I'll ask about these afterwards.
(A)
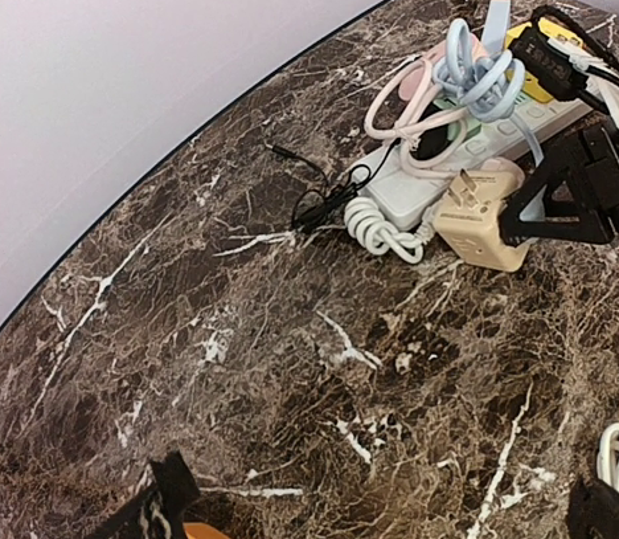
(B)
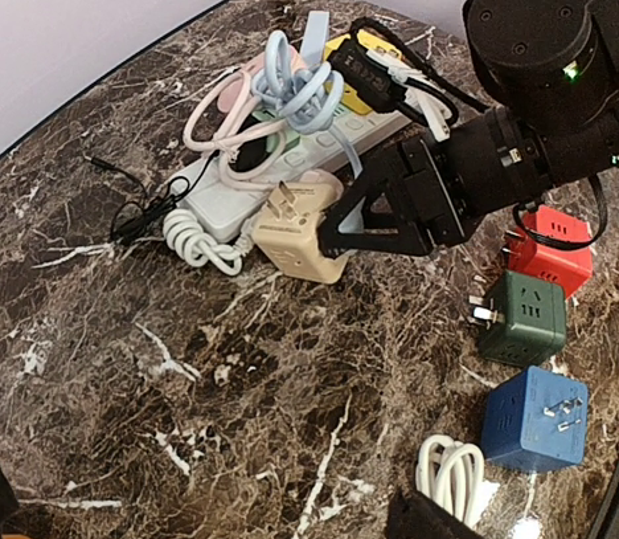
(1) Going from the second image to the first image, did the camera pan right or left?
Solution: left
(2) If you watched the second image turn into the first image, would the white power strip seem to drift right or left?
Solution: right
